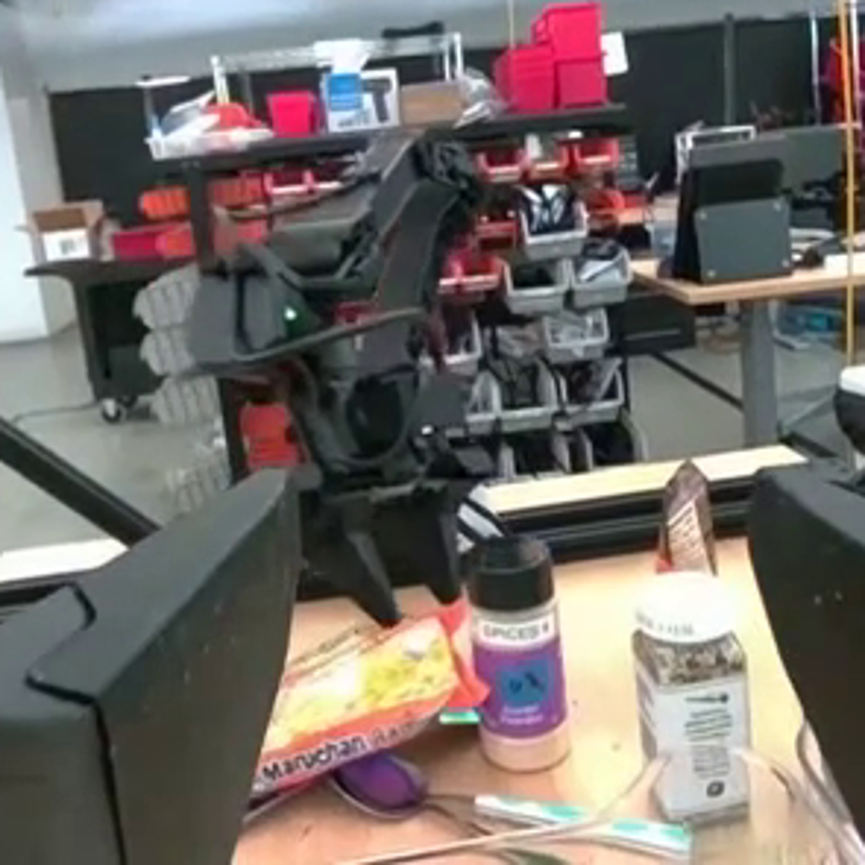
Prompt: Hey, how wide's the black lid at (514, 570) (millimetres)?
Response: 41 mm

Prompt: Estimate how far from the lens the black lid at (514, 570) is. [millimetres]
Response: 468 mm

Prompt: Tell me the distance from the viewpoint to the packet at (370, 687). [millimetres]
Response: 503 mm

